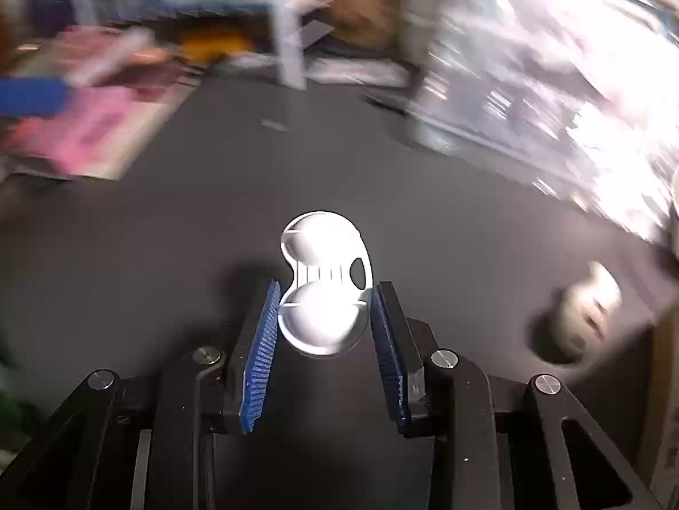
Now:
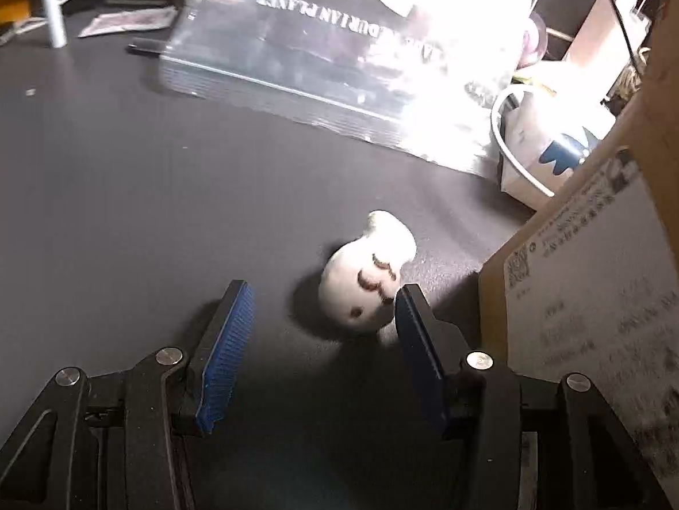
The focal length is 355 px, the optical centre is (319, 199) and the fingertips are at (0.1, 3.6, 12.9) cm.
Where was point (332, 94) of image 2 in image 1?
[550, 162]
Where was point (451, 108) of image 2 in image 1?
[639, 180]
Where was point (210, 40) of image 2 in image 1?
[453, 104]
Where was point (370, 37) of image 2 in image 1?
[577, 111]
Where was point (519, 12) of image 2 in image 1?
out of view
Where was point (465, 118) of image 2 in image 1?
[649, 190]
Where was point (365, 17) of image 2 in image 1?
[573, 93]
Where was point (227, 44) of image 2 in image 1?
[467, 110]
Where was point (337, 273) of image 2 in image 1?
[571, 311]
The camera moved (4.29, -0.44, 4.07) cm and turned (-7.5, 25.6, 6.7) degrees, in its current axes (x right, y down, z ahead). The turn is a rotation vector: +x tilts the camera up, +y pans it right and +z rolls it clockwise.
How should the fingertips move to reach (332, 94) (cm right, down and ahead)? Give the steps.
In image 1: (550, 162)
Lens distortion: too large to triangulate
Depth by eye ≈ 20.2 cm
Right of the camera ≈ 0.8 cm
Down from the camera ≈ -6.2 cm
Offset = (right, down, depth) - fingertips = (0.8, -6.2, 20.2) - (0.1, 3.6, 12.9) = (0.7, -9.8, 7.3) cm
Between the fingers? no
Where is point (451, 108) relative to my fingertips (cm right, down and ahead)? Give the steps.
In image 1: (639, 180)
Lens distortion: too large to triangulate
Depth by eye ≈ 20.9 cm
Right of the camera ≈ 8.3 cm
Down from the camera ≈ -5.8 cm
Offset = (right, down, depth) - fingertips = (8.3, -5.8, 20.9) - (0.1, 3.6, 12.9) = (8.2, -9.4, 8.0) cm
Between the fingers? no
